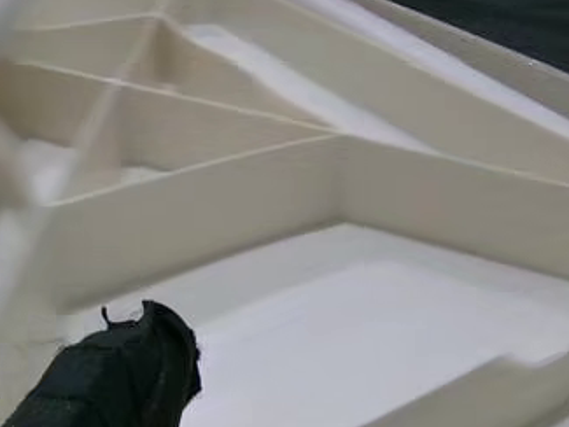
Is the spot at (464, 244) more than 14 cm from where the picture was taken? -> Yep.
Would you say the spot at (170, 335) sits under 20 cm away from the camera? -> Yep.
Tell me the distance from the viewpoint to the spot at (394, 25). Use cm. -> Approximately 36.5 cm.
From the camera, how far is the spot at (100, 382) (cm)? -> The camera is 7.7 cm from the spot at (100, 382).
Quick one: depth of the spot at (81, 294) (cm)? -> 22.6 cm or so.
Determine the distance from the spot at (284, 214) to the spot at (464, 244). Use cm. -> About 6.4 cm.
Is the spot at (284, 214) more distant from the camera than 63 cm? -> Nope.
